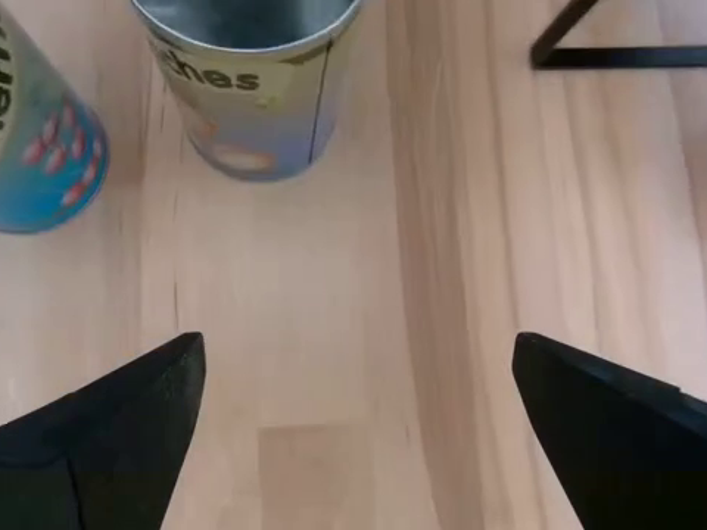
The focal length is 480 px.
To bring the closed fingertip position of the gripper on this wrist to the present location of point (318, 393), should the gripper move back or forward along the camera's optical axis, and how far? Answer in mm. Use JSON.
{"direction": "forward", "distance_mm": 88}

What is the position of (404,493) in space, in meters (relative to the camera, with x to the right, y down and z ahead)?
(0.021, 0.095, 0.197)

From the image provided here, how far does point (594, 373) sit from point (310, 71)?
0.339 ft

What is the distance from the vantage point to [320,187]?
0.211 meters

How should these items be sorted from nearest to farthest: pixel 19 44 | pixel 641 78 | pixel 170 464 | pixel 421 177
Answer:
pixel 170 464
pixel 19 44
pixel 421 177
pixel 641 78

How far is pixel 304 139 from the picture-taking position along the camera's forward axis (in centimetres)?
17.7

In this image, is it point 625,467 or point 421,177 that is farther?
point 421,177

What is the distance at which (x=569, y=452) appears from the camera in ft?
0.295

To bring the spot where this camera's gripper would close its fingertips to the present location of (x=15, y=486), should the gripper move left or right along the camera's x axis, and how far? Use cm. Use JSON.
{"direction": "left", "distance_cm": 3.8}

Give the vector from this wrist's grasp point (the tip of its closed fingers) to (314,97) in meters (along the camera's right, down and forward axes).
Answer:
(-0.016, -0.072, 0.041)

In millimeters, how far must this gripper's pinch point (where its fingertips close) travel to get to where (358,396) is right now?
97

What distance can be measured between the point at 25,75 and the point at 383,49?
0.151 metres

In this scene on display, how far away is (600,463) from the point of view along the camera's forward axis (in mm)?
82

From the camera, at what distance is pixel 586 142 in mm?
234

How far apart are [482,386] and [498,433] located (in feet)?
0.069

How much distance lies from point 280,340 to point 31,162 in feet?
0.363

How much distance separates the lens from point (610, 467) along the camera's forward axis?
8.0 cm

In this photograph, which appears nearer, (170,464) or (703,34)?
(170,464)

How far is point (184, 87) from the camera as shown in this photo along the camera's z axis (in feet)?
0.466

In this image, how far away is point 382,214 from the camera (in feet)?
0.699

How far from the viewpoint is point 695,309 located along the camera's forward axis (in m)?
0.231

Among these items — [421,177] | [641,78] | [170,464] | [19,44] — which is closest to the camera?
[170,464]

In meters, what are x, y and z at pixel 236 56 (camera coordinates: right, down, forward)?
(-0.030, -0.052, 0.118)

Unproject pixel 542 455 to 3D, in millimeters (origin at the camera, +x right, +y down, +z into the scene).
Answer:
(81, 82, 209)

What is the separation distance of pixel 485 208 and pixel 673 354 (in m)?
0.109

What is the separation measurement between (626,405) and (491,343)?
0.138 m

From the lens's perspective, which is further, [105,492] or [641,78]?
[641,78]
